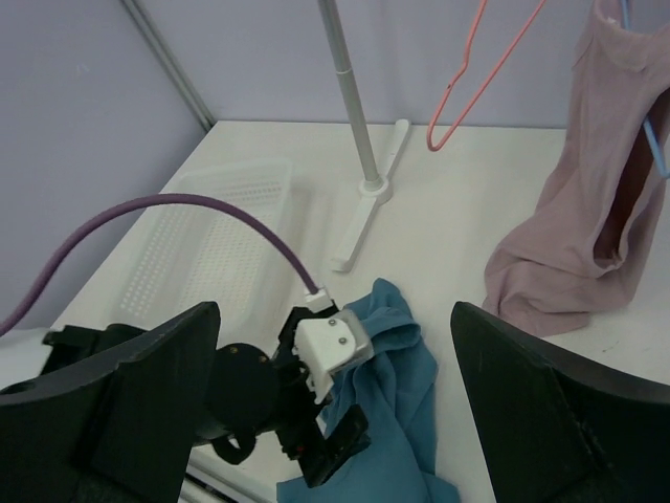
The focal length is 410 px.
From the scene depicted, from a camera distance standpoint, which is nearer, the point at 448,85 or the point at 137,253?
the point at 137,253

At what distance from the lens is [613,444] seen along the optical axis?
62mm

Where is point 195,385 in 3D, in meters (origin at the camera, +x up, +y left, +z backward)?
(-0.039, 0.044, -0.124)

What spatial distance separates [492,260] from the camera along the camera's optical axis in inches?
23.59

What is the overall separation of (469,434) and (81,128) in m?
0.902

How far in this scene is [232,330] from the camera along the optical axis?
1.824 feet

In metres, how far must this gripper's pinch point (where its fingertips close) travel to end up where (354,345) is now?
0.185

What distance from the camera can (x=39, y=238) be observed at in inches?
31.58

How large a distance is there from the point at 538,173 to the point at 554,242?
17.0 centimetres

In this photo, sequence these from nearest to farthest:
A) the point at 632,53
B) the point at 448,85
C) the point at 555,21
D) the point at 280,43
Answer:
the point at 632,53
the point at 555,21
the point at 448,85
the point at 280,43

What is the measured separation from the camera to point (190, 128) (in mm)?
1074

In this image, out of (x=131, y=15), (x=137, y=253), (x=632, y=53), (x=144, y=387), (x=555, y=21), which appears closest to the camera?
(x=144, y=387)

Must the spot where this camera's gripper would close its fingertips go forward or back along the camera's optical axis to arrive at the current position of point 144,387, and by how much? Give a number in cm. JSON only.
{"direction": "back", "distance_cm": 5.7}

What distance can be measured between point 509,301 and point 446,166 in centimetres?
31.0

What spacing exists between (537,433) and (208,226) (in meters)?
0.815

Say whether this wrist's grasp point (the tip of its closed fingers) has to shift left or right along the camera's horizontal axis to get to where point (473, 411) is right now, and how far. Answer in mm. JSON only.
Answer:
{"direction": "right", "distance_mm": 44}

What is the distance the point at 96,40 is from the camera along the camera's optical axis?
826 millimetres

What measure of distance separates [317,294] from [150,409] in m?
0.251

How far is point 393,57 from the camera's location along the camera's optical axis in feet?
2.436

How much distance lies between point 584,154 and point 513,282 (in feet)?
0.595

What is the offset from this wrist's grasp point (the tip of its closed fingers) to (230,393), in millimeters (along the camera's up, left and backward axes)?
(-69, 68, -113)

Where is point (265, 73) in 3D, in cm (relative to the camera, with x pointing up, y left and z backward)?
(40.0, 16.2, -89.7)

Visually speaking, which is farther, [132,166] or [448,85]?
[132,166]

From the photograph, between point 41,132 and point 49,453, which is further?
point 41,132

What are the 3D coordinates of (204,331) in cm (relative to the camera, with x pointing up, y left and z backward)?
(-2.4, 4.4, -13.2)

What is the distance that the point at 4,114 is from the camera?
28.21 inches

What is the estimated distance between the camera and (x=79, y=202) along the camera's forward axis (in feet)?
2.815
